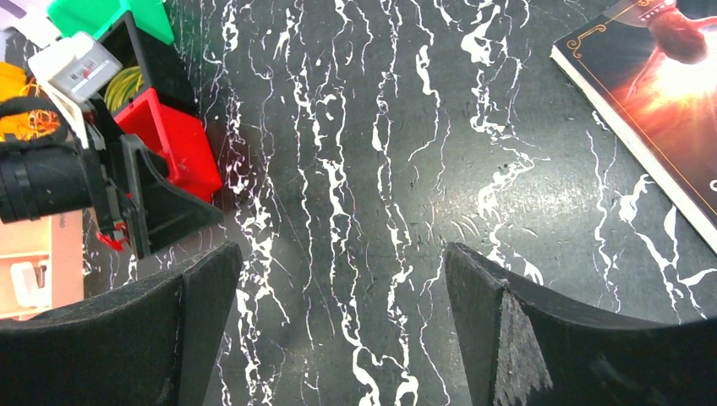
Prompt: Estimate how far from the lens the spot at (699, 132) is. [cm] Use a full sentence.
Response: The distance between the lens and the spot at (699, 132) is 26.2 cm.

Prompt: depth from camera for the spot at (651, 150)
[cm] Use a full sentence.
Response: The spot at (651, 150) is at a depth of 26.6 cm.

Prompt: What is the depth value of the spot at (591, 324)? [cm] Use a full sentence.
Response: The z-distance from the camera to the spot at (591, 324) is 6.1 cm.

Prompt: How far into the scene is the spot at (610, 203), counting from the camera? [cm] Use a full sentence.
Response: From where the picture was taken, the spot at (610, 203) is about 29.0 cm away.

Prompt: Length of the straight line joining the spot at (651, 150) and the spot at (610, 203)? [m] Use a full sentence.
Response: In the real scene, the spot at (651, 150) and the spot at (610, 203) are separated by 0.048 m, point to point.

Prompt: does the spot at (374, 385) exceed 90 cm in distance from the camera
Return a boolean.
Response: false

